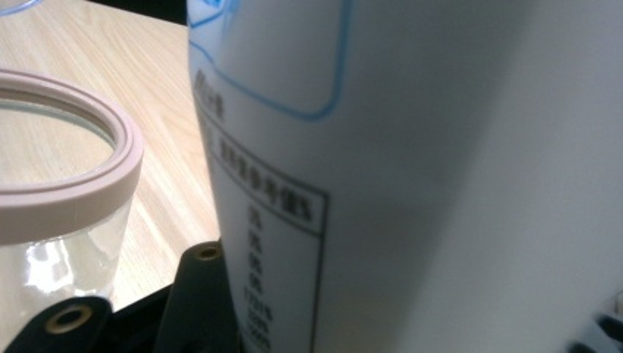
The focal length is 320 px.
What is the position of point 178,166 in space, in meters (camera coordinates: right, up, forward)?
(-0.113, 0.008, 0.271)

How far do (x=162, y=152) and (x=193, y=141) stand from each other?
0.123 ft

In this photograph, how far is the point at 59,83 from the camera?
13.1cm

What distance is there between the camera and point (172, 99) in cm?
35.0

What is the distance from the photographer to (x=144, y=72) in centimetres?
36.5

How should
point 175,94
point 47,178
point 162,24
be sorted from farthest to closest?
1. point 162,24
2. point 175,94
3. point 47,178

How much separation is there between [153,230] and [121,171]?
0.113 meters

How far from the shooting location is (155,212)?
0.732 feet

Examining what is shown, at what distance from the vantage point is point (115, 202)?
4.50 inches

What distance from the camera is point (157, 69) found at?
0.384 m

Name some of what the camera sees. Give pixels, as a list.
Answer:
- carton [412, 169]

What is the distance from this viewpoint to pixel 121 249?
0.623 ft

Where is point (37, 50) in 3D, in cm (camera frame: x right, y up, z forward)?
(-26.0, 11.9, 30.2)

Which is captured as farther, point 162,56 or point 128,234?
point 162,56

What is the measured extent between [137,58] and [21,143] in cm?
20.6

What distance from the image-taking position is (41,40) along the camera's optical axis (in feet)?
1.041

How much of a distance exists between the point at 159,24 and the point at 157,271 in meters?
0.457

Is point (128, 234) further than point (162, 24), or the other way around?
point (162, 24)
